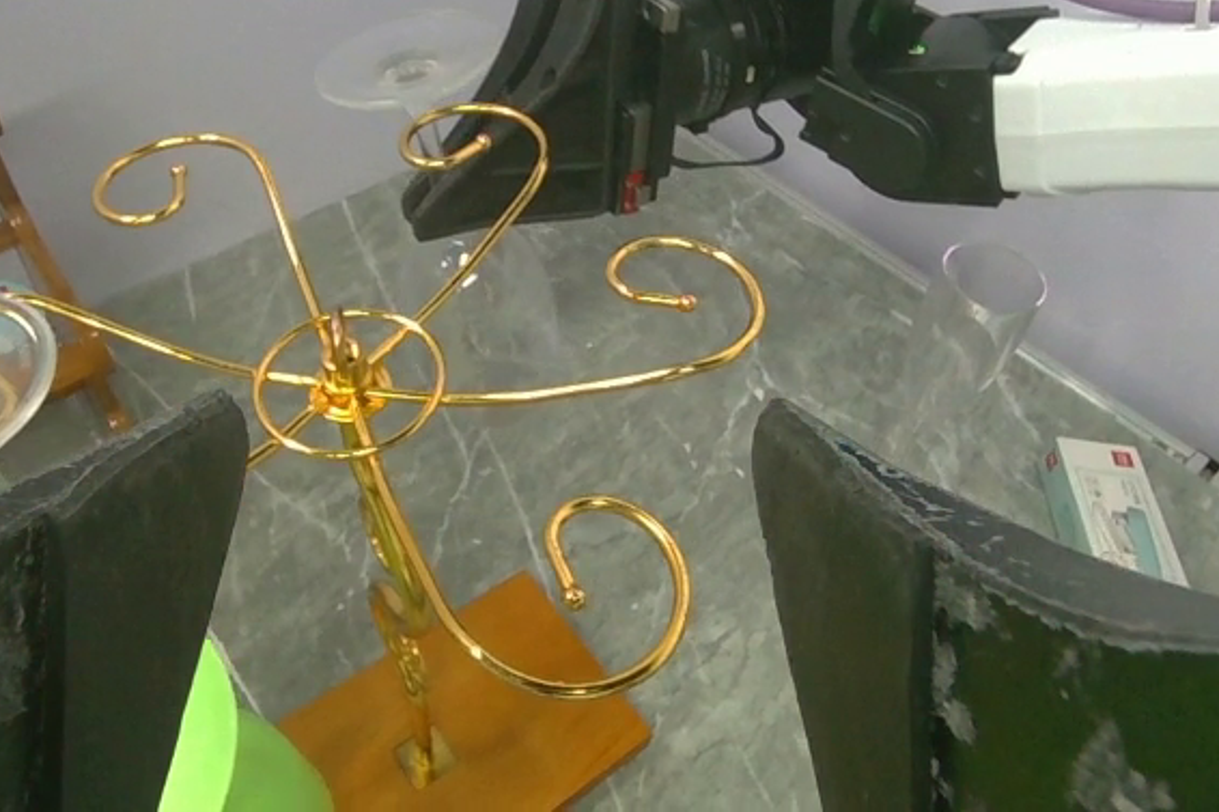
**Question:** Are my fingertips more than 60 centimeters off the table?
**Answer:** No

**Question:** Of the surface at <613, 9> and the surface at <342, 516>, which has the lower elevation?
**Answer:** The surface at <342, 516>

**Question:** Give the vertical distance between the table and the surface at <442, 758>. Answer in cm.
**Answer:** 1.8 centimeters

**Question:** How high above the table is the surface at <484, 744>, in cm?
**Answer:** 1.8 centimeters

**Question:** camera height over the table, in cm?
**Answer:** 53.2 centimeters

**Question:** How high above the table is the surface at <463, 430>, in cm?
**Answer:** 0.0 centimeters

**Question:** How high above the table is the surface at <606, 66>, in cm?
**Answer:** 35.1 centimeters

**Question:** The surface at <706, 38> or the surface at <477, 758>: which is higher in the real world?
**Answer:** The surface at <706, 38>

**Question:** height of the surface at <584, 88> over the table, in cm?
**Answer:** 34.3 centimeters

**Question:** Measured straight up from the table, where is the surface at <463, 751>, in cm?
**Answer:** 1.8 centimeters

